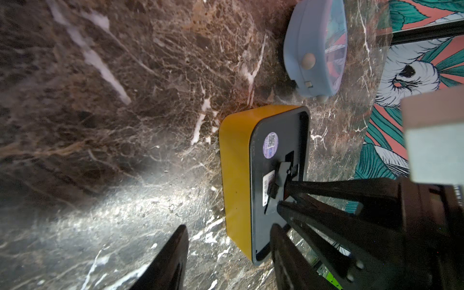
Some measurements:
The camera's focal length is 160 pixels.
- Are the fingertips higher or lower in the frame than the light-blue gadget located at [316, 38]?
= lower
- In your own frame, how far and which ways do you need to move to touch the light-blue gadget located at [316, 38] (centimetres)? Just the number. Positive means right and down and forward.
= (8.1, -9.9, 11.0)
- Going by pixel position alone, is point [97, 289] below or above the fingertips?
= below
